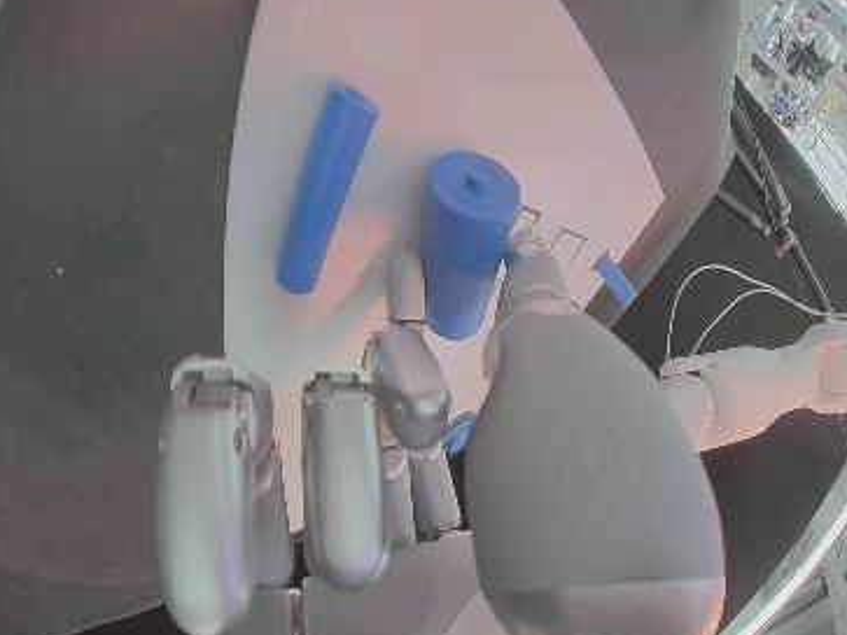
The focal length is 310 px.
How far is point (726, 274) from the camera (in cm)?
56.7
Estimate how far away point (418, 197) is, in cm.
11.5
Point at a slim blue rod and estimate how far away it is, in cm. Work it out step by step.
Pixel: (325, 185)
Edge pixels: (289, 291), (356, 90)
Span in the image = √((356 - 289)² + (291 - 90)²) = 212 px
Real span ≈ 5.6 cm
Distance = focal length · real span / span in the image = 310 · 5.6 / 212 = 8.2 cm
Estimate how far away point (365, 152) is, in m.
0.089
